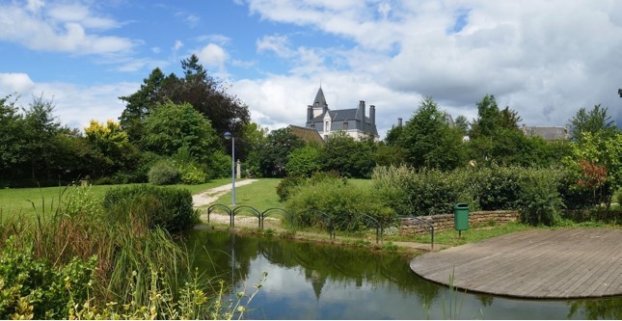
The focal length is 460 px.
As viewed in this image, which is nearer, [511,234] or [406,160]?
[511,234]

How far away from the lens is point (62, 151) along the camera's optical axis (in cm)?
2881

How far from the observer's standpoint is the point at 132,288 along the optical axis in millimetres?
4539

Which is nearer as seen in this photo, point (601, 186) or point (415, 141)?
point (601, 186)

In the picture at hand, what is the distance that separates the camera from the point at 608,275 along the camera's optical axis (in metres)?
8.20

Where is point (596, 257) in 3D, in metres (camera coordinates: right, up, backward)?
(6.05, -2.06, -9.80)

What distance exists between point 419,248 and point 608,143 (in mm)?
8191

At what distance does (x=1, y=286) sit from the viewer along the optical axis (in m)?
3.37

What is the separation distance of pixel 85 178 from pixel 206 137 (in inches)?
351

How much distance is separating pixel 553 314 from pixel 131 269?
5390mm

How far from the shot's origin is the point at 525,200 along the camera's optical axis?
15.5m

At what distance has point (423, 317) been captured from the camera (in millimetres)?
6082

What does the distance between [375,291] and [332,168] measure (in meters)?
35.5

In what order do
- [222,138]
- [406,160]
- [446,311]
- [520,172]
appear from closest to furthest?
[446,311] → [520,172] → [406,160] → [222,138]

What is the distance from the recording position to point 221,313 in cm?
561

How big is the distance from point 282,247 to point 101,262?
690 centimetres

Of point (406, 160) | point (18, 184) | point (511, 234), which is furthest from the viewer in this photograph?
point (406, 160)

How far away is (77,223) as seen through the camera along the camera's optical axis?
220 inches

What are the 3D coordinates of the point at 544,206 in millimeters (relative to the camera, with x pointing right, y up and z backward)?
(7465, -1481, -14789)

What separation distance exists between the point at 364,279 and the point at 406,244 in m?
3.33

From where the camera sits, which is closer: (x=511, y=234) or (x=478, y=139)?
(x=511, y=234)

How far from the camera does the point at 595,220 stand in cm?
1569

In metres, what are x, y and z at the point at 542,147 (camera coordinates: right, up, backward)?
(16.61, 0.97, -33.19)
